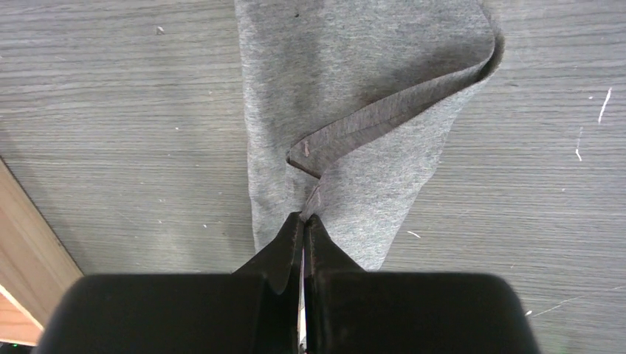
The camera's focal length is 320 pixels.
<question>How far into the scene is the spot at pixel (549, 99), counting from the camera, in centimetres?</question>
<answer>14cm.</answer>
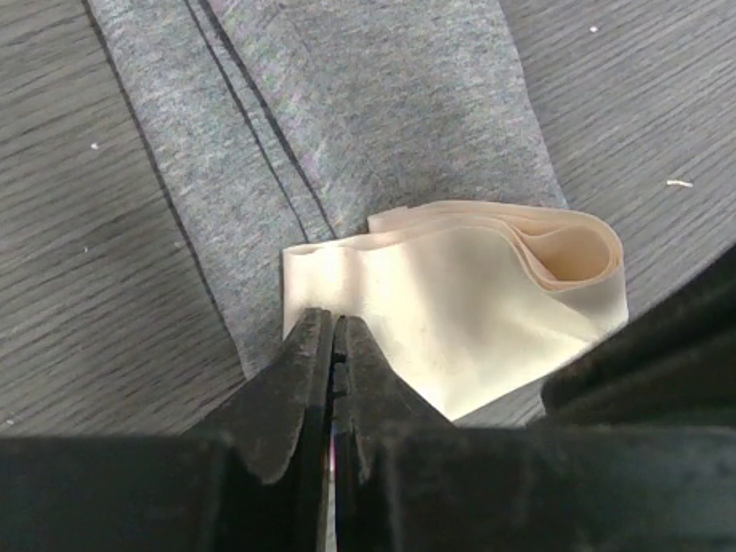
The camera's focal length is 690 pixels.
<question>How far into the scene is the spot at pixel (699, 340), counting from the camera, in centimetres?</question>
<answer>11cm.</answer>
